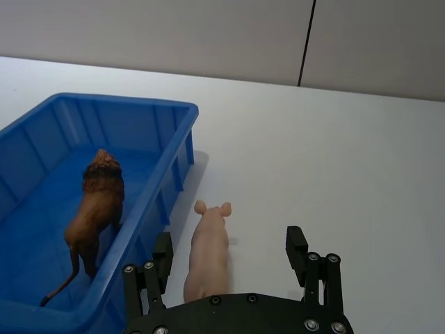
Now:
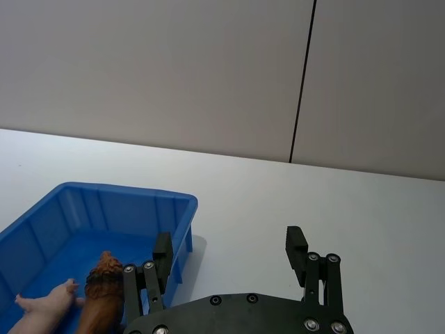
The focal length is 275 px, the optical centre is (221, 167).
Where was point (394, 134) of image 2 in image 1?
[416, 50]
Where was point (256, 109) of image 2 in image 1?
[264, 25]
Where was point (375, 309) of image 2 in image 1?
[379, 216]
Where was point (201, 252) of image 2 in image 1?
[203, 166]
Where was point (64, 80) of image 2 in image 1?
out of view
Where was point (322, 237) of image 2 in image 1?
[329, 154]
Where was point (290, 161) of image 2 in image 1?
[298, 84]
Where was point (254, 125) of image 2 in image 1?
[261, 44]
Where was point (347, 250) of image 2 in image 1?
[354, 166]
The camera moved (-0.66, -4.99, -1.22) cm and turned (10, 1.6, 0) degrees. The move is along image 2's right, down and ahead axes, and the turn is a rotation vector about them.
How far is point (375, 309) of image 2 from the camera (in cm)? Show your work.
In image 1: (379, 216)
Lens distortion: small
Corrected for the turn = (379, 216) rotated by (-10, -1.6, 0) degrees = (376, 266)
Disparity in y = 266 − 309 = -43 px
Pixels from centre = 266 − 167 = 99 px
Depth = (focal length × move down − pixels from centre × move ahead) ÷ disparity = (275 × (-4.99) − 99 × (-1.22)) ÷ (-43) = (-1372.25 − (-120.78)) ÷ (-43) = -1251.47 ÷ (-43) = 29.1 cm
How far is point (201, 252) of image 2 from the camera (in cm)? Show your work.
In image 1: (203, 166)
Lens distortion: small
Corrected for the turn = (203, 166) rotated by (-10, -1.6, 0) degrees = (195, 215)
Disparity in y = 215 − 252 = -37 px
Pixels from centre = 215 − 167 = 48 px
Depth = (focal length × move down − pixels from centre × move ahead) ÷ disparity = (275 × (-4.99) − 48 × (-1.22)) ÷ (-37) = (-1372.25 − (-58.56)) ÷ (-37) = -1313.69 ÷ (-37) = 35.5 cm
